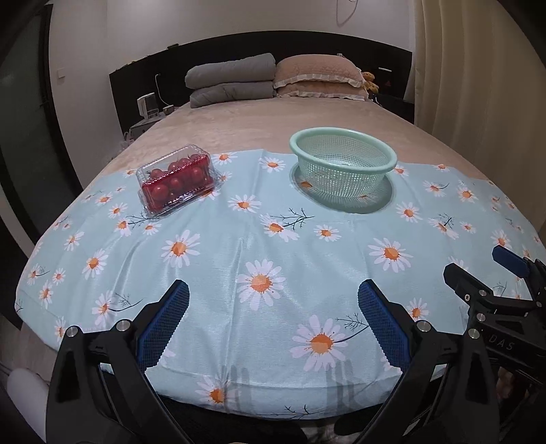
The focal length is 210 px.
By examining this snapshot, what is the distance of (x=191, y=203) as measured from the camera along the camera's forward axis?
373 mm

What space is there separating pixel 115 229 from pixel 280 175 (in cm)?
35.2

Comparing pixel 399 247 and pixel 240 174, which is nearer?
pixel 399 247

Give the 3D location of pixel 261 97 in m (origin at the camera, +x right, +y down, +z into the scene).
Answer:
(-0.076, -0.857, 1.268)

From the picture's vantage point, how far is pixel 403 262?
0.25m

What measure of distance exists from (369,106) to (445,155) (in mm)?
689

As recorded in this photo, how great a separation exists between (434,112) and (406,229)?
157.3cm

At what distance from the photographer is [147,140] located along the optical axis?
0.76 meters

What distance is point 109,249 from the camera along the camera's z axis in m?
0.29

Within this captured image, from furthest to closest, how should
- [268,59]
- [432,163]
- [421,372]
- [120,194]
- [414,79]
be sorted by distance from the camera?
1. [414,79]
2. [268,59]
3. [432,163]
4. [120,194]
5. [421,372]

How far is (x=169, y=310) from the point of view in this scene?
85mm

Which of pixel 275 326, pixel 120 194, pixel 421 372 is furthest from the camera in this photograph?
pixel 120 194

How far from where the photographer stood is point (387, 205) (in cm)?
34.9

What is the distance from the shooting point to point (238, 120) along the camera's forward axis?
79.3 centimetres

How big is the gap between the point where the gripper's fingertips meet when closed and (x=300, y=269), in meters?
0.13

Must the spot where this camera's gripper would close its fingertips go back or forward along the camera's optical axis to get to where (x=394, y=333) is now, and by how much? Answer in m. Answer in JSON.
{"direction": "back", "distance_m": 0.064}

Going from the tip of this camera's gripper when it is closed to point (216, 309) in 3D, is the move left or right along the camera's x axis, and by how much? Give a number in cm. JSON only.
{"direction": "left", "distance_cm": 6.4}

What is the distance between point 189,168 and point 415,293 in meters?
0.42

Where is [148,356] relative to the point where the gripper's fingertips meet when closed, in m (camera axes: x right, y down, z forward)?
(-0.048, 0.018, -0.071)

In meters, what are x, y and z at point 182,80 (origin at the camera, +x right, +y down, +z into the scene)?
(-0.811, -1.290, 1.461)

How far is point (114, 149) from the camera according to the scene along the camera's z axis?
1.65 m

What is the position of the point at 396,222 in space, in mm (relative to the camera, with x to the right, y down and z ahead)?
(212, 0, 314)

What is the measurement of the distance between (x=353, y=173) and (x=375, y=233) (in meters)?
0.10

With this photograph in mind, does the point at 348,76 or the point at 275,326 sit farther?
the point at 348,76

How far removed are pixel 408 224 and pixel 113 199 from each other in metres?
0.64

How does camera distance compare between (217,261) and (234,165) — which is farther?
(234,165)

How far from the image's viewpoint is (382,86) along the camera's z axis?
1455 mm
